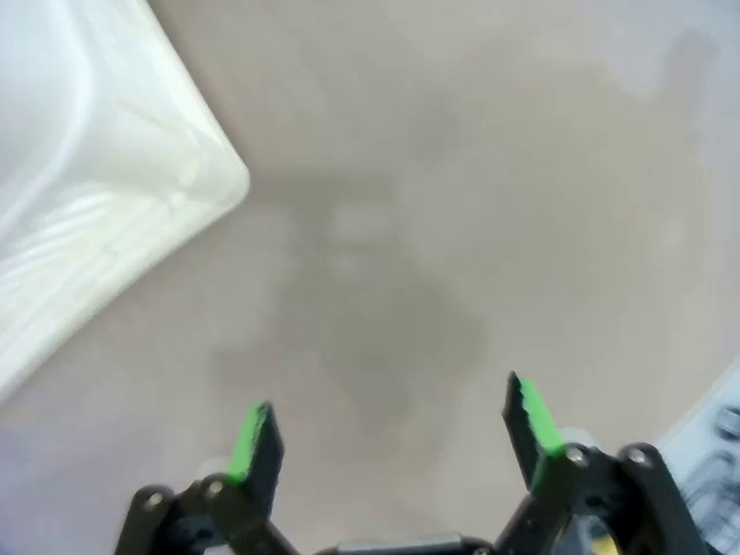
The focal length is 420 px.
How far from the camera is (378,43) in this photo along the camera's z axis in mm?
213

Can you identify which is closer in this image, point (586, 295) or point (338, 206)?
point (338, 206)

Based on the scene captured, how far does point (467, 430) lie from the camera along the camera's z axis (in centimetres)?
25.5

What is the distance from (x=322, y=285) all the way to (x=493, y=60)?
168mm

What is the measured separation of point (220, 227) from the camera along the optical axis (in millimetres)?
217

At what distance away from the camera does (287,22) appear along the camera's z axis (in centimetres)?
20.6

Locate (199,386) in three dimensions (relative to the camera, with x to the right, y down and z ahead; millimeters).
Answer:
(-101, 60, 229)

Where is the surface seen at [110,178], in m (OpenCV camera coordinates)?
(-0.149, -0.061, 0.203)

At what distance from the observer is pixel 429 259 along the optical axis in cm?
23.4

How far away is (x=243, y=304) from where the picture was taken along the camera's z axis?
0.226 meters

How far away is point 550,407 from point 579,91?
0.695ft

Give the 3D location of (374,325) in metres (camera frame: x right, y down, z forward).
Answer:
(0.002, 0.023, 0.236)

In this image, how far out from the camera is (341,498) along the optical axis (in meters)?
0.252

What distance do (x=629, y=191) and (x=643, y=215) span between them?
0.83 inches

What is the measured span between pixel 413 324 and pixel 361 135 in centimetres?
11.0

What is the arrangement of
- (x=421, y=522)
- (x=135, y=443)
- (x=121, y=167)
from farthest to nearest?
(x=421, y=522), (x=135, y=443), (x=121, y=167)

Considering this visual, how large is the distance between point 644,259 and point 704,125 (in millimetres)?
135

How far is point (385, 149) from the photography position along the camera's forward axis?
0.222m

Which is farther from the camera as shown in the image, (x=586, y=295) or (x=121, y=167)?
(x=586, y=295)

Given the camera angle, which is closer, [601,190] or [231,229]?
[231,229]

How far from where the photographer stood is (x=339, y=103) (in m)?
0.216

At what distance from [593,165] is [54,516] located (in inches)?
18.66

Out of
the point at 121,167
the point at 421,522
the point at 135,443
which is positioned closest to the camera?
the point at 121,167
